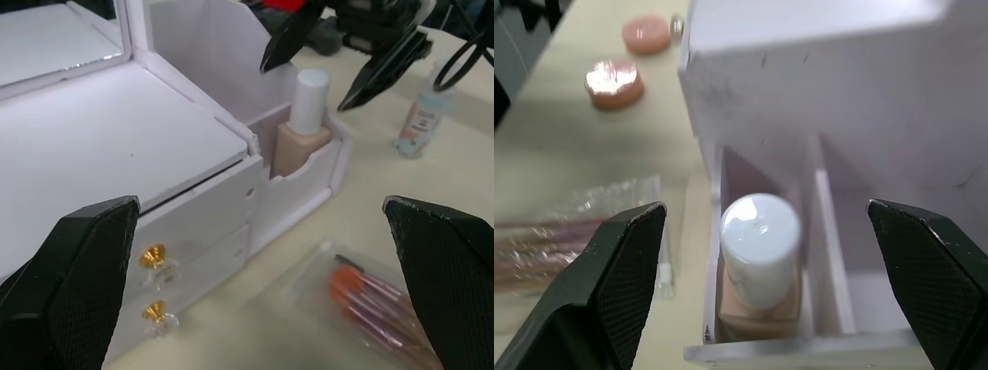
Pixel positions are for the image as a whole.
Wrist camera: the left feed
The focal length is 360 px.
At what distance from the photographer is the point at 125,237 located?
8.9 cm

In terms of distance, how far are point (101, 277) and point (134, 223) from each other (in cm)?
2.6

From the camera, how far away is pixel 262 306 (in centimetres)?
25.8

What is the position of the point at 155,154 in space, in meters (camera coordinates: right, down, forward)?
(-0.048, -0.017, 0.189)

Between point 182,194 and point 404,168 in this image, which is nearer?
point 182,194

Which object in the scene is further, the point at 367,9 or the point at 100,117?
the point at 367,9

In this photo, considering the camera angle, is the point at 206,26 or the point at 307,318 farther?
the point at 206,26

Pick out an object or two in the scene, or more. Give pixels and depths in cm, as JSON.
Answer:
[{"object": "beige foundation bottle", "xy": [301, 129], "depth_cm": 27.8}]

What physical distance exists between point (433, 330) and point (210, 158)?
0.433ft

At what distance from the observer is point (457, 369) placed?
72mm

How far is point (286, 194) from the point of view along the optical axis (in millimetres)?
275

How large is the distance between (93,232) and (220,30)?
12.27 inches

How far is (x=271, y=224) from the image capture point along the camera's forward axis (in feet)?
0.936

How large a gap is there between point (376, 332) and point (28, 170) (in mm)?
235

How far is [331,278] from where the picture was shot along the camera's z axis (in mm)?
275

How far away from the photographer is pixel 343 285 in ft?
0.879

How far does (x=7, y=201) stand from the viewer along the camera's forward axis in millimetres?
159

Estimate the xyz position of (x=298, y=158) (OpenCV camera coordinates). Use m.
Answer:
(0.039, -0.021, 0.286)
